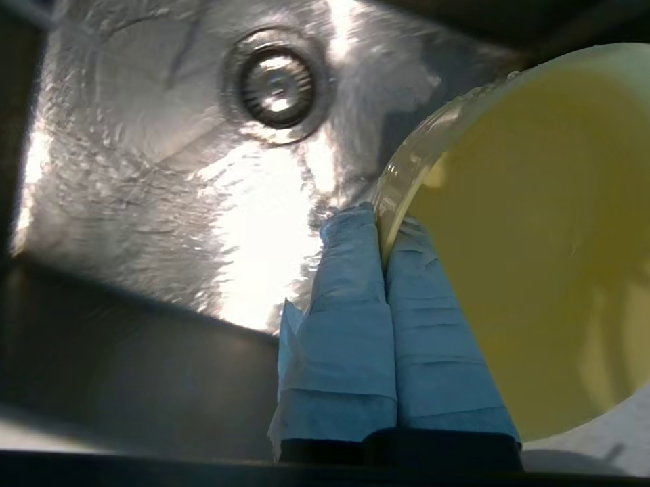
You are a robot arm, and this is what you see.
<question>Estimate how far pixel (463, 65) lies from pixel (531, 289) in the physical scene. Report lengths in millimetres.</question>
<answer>~329 millimetres.</answer>
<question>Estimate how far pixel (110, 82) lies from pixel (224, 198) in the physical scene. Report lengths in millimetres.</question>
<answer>~165 millimetres.</answer>
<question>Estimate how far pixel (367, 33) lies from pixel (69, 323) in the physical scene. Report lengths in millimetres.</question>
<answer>~411 millimetres.</answer>
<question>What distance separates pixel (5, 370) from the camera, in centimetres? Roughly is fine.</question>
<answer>~36 centimetres.</answer>
